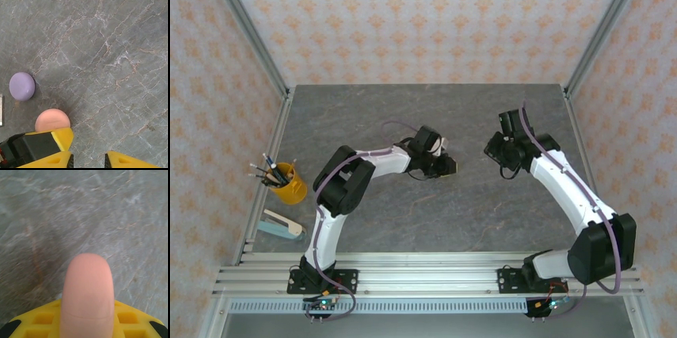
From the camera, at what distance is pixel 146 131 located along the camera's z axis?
9.26 inches

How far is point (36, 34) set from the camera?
12.38 inches

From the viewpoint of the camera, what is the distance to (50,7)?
302mm

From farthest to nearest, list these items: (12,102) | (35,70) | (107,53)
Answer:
(12,102) → (35,70) → (107,53)

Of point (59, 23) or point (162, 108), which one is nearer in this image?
point (162, 108)

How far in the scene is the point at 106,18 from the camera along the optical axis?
0.259m

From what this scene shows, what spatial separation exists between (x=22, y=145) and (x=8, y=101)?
163mm

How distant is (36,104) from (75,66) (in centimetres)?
10.0

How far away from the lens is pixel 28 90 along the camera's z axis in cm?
30.1

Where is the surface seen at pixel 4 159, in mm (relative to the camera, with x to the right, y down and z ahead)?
(-90, 86, 205)

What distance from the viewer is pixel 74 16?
0.926ft

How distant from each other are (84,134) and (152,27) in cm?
17.9

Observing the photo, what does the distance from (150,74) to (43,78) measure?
0.562 ft

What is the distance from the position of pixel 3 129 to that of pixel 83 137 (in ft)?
0.570

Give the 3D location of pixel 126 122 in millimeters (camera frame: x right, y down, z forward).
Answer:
(58, 53, 247)

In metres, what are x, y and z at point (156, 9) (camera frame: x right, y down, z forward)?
(0.092, -0.093, 0.230)

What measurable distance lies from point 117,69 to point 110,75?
12 millimetres

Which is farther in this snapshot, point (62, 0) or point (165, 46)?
point (62, 0)

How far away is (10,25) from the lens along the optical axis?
34.2cm

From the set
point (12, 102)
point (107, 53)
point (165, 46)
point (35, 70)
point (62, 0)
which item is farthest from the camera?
point (12, 102)

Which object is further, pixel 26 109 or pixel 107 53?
pixel 26 109

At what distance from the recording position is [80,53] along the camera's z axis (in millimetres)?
278

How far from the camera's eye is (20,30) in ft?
1.089
